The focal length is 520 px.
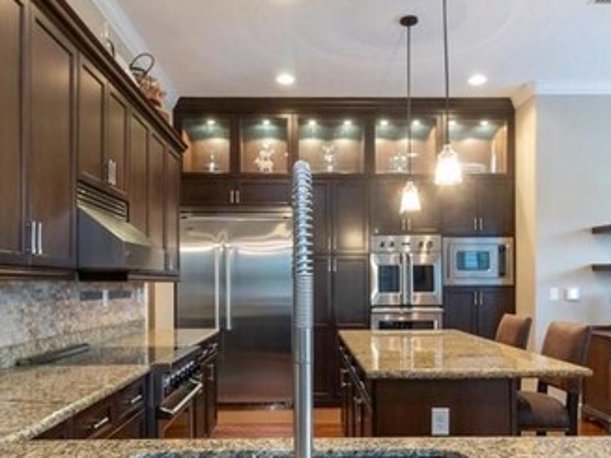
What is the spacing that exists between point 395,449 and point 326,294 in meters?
3.98

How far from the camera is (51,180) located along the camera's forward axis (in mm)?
2158

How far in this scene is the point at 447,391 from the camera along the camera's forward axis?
2160 millimetres

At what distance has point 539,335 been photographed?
4.61 metres

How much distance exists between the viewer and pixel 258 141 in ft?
17.8

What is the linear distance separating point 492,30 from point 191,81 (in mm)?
2602

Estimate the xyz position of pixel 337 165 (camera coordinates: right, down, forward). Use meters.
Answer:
(0.33, -0.62, 5.38)

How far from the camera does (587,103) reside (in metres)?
4.89

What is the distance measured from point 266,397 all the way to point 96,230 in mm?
2969

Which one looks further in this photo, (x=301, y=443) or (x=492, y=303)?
(x=492, y=303)

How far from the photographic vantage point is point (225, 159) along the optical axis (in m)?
5.35

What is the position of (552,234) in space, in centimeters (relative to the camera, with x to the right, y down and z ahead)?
(225, 7, 473)

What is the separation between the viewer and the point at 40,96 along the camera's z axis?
6.91 ft

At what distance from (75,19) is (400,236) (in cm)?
350

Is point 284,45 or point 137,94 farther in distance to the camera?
point 284,45

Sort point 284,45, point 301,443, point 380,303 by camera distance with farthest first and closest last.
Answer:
1. point 380,303
2. point 284,45
3. point 301,443

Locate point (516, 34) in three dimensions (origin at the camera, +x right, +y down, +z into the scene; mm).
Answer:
(1557, -1406, 3984)

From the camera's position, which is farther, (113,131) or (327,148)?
(327,148)

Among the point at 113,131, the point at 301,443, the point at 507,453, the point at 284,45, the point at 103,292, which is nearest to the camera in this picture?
the point at 301,443

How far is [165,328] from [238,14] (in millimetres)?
2722

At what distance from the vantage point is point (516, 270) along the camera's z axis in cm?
507

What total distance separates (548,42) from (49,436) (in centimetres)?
425

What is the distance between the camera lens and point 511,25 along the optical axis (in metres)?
3.85
